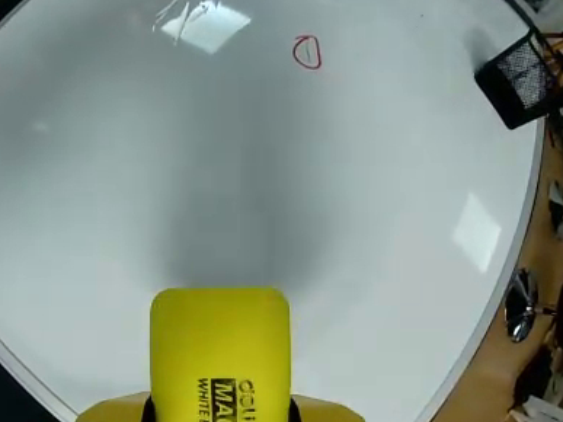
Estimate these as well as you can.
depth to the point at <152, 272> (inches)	7.0
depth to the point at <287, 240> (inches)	7.8
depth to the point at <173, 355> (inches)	3.3
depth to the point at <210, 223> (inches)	7.5
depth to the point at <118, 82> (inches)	7.7
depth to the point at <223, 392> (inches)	3.2
